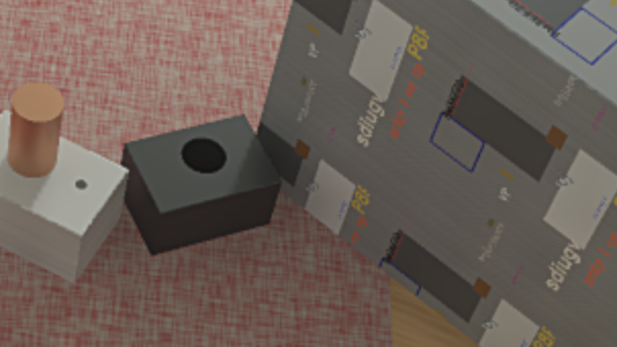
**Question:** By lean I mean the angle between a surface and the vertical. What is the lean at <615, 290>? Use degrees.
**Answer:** 0°

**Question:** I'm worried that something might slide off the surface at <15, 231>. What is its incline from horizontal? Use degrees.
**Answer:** 90°

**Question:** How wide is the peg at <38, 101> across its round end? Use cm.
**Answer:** 2.2 cm

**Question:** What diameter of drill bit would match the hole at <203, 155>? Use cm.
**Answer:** 2.1 cm

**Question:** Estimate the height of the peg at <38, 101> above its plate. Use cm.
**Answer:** 3.9 cm

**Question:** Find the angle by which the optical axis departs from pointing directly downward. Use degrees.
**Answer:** 40°

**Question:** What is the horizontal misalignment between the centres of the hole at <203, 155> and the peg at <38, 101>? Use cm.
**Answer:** 8.0 cm

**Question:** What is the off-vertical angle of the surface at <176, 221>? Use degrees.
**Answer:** 0°

